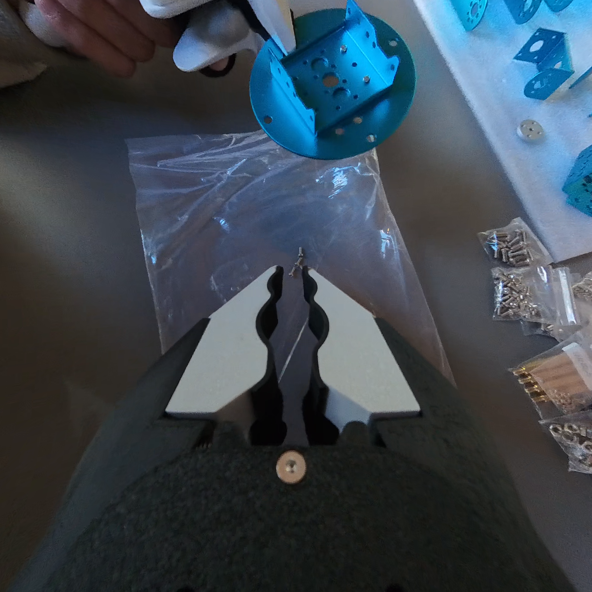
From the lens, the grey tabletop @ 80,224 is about 6.6 inches away.
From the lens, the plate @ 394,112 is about 4.6 inches away.
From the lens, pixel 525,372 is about 6.4 inches away.
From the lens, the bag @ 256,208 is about 7.1 inches away.
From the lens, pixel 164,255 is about 6.6 inches away.
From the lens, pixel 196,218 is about 6.9 inches away.
